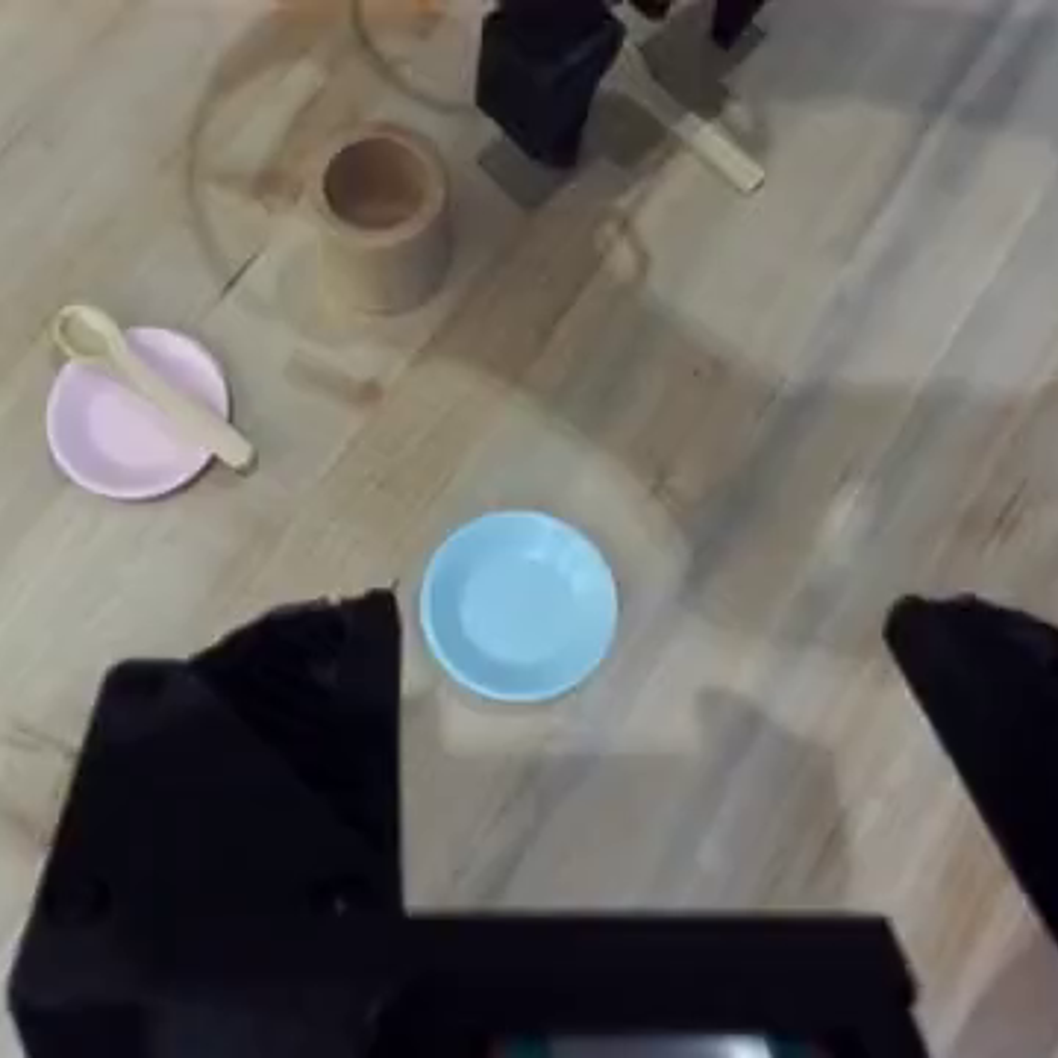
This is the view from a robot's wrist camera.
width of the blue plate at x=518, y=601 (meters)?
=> I'd say 0.078 meters.
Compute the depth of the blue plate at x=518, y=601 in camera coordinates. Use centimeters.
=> 43.8 centimeters or so.
